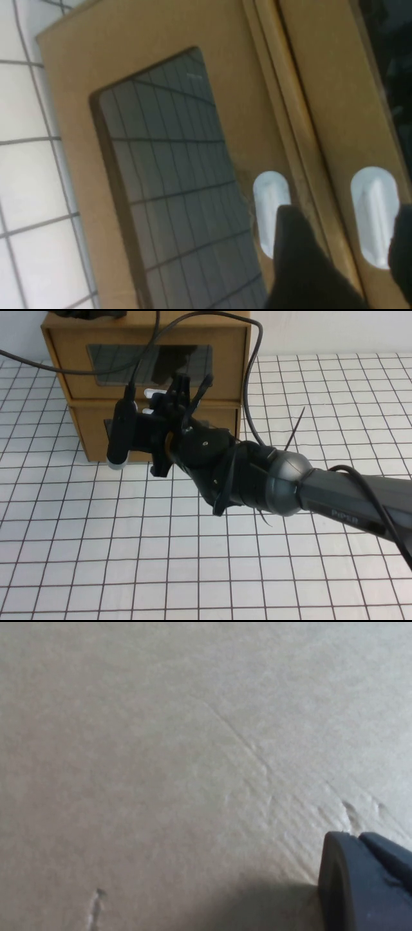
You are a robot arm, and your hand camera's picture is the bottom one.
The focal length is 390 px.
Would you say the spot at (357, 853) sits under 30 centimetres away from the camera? yep
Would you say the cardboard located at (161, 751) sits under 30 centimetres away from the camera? yep
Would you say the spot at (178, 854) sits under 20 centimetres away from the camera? yep
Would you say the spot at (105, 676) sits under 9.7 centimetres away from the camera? nope
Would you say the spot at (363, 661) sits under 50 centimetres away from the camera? yep
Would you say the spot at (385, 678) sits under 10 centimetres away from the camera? nope
